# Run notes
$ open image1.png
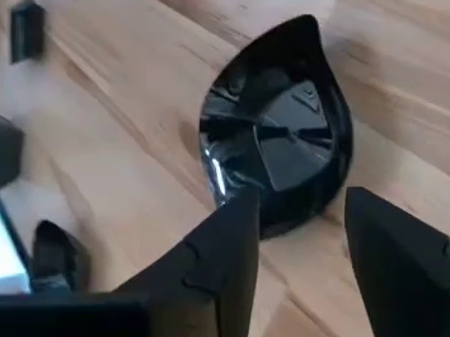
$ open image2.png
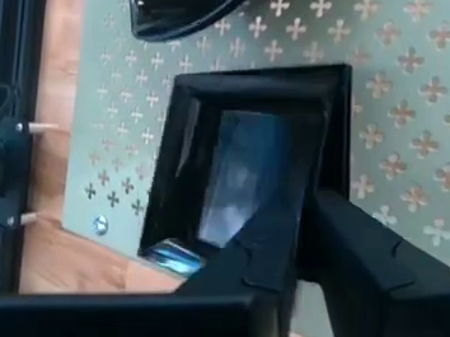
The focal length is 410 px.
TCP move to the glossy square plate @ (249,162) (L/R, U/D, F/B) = left by 1.7 centimeters, up by 0.1 centimeters, forward by 2.3 centimeters
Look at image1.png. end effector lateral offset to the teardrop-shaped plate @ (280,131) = left by 0.6 centimeters
